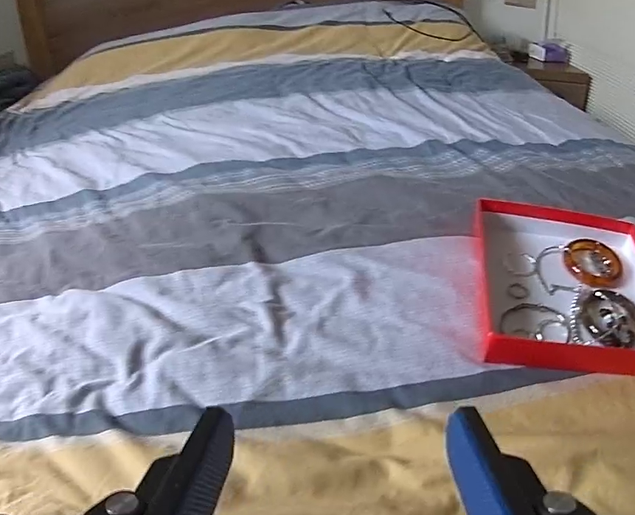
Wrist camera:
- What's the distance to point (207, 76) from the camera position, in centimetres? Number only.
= 115
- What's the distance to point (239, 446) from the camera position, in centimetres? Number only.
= 31
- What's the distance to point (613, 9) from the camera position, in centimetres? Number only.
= 131
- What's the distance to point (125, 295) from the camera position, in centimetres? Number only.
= 46
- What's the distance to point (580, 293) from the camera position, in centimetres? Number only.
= 41
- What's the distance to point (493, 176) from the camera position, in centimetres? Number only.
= 60
